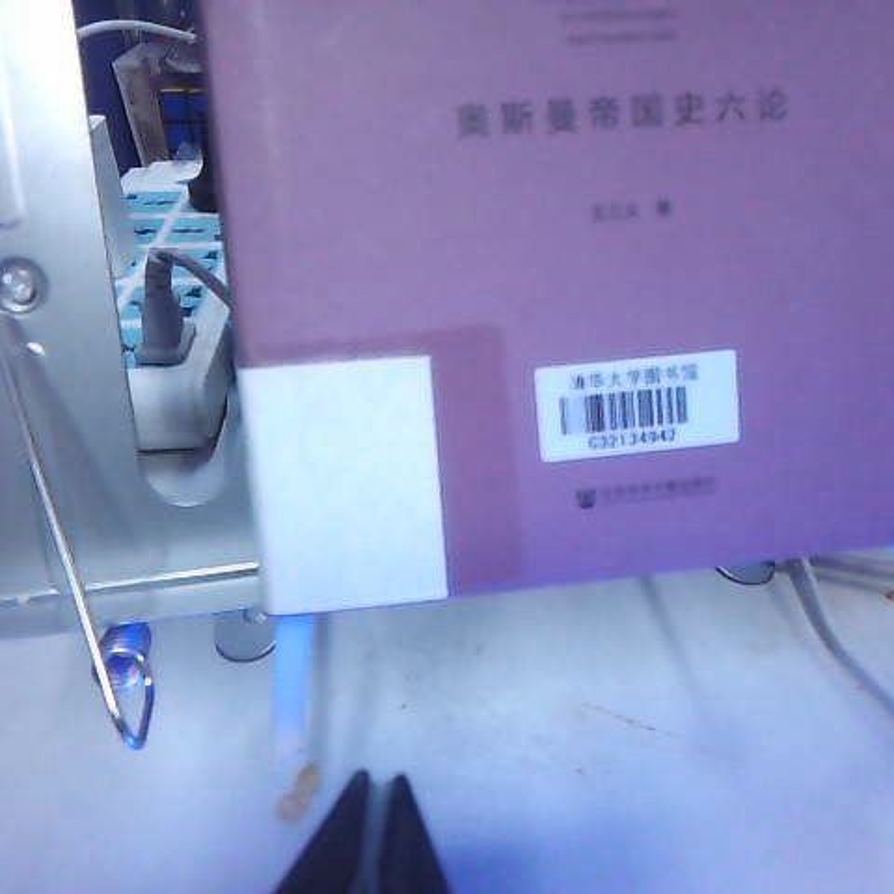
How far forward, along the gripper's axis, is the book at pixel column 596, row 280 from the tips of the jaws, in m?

0.087m

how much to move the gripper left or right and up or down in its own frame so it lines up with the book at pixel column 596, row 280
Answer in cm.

right by 3.3cm, up by 3.1cm

